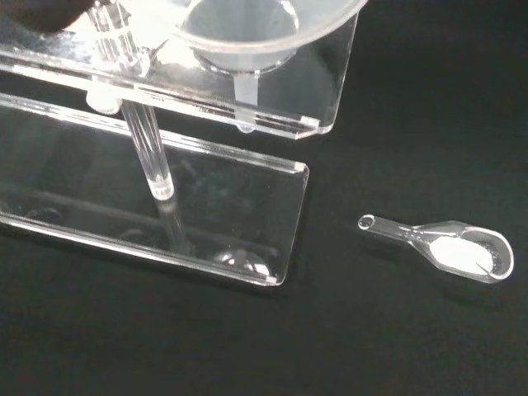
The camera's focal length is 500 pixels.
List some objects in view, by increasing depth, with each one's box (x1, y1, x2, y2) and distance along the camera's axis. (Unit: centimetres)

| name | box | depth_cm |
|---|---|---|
| clear glass weighing scoop | [358, 214, 514, 283] | 35.2 |
| clear acrylic rack | [0, 0, 366, 286] | 36.3 |

